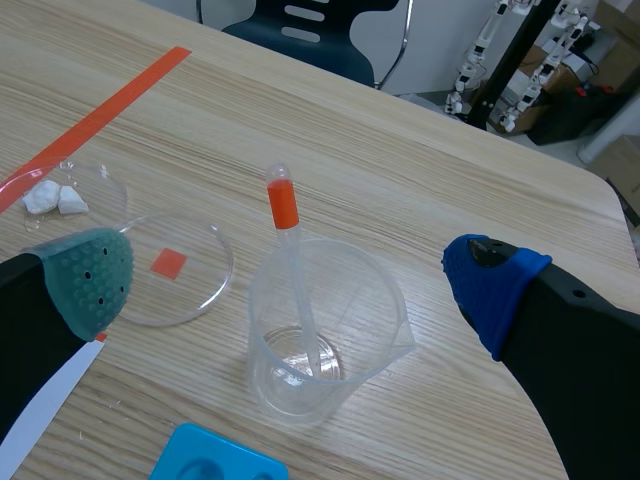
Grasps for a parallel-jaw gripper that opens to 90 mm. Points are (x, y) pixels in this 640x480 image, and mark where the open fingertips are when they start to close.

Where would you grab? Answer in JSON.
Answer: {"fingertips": [[53, 179], [61, 225]]}

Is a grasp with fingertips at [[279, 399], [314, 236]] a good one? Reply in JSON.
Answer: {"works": true}

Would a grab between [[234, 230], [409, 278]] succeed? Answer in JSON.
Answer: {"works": true}

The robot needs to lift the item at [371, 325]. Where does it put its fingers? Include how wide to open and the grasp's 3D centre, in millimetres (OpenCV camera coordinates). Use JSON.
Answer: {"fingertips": [[246, 260], [406, 296]], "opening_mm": 83, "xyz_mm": [1, 21, 197]}

